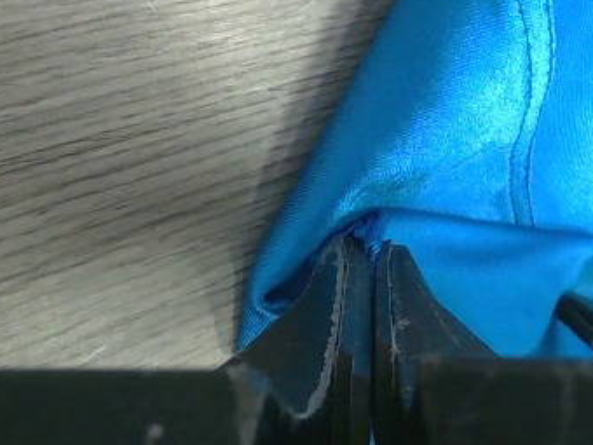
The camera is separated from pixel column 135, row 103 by 11.4 cm.
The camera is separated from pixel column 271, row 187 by 13.8 cm.
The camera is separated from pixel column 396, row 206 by 15.3 cm.
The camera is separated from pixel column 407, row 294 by 10.6 cm.
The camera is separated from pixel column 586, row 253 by 20.8 cm.
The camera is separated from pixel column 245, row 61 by 12.0 cm.
